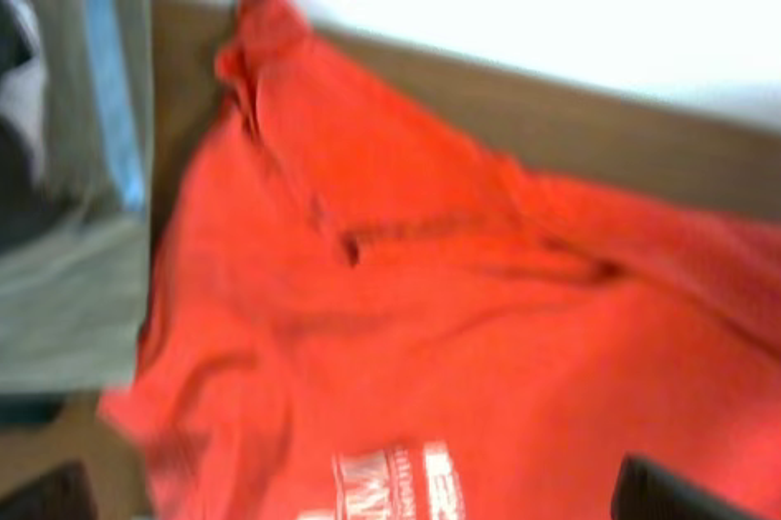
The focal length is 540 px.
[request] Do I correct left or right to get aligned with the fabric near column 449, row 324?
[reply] Right.
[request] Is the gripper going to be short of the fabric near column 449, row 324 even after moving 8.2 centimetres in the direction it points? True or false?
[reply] True.
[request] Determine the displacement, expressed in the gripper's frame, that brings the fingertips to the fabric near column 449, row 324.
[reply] Right: 5.3 centimetres, then down: 7.8 centimetres, then forward: 20.2 centimetres.
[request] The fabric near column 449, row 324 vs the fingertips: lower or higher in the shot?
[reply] Higher.
